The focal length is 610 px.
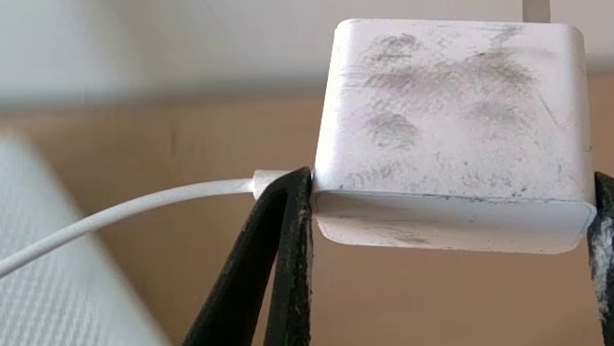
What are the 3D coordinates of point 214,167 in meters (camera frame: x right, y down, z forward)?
(-0.057, -0.003, 0.397)

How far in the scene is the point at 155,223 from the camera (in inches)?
14.86

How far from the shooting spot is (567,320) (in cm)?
33.1

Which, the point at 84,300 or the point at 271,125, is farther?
the point at 271,125

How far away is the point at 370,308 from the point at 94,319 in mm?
147

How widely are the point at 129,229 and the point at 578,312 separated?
27.2 centimetres

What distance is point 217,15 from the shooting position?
34.0 centimetres

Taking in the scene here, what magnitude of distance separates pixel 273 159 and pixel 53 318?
15.5 centimetres

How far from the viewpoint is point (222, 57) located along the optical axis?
0.365m

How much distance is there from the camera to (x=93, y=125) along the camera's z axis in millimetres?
411

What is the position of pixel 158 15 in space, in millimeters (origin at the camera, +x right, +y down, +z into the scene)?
(-79, -85, 352)

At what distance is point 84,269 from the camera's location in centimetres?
34.1

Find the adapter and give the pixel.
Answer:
[456, 131]

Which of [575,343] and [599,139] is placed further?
[599,139]

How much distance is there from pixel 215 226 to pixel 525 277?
191mm

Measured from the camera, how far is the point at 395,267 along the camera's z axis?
354 millimetres

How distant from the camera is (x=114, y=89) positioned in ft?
1.267
